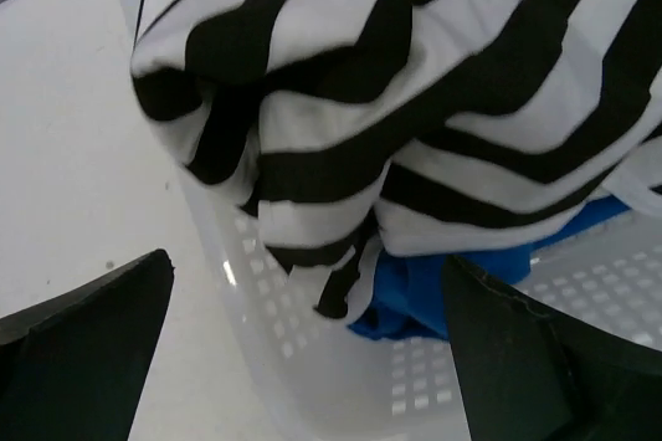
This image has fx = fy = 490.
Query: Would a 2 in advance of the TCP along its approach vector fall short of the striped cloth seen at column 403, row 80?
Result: No
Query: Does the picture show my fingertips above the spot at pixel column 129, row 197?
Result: No.
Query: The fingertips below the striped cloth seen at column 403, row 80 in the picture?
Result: Yes.
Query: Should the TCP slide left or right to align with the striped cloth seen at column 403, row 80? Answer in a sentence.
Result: I'd say right.
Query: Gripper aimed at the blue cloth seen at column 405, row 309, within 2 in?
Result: No
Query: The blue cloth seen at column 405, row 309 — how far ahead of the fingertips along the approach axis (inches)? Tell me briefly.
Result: 1.2 in ahead.
